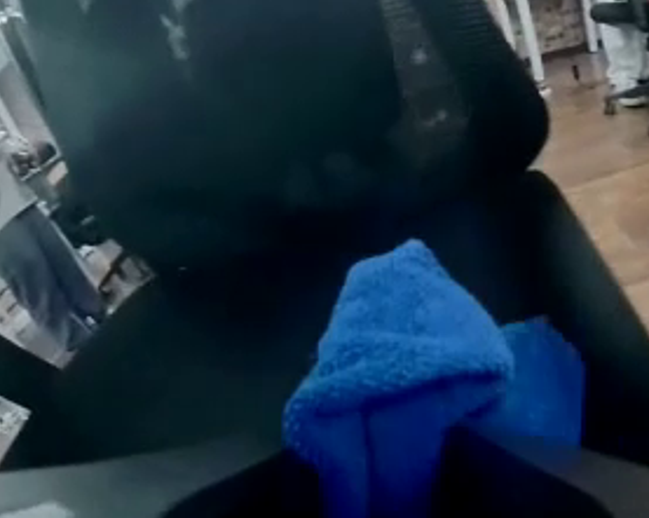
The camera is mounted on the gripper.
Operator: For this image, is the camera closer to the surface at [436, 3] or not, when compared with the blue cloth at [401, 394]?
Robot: no
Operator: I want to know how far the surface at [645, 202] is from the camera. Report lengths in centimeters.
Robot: Looks like 77.4 cm.
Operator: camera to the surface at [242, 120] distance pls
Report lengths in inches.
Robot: Approximately 10.4 in.
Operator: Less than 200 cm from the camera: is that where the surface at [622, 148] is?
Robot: yes
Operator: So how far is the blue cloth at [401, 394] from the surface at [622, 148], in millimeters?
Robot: Around 1491 mm, point to point.
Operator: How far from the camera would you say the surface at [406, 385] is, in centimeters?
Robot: Roughly 7.6 cm.
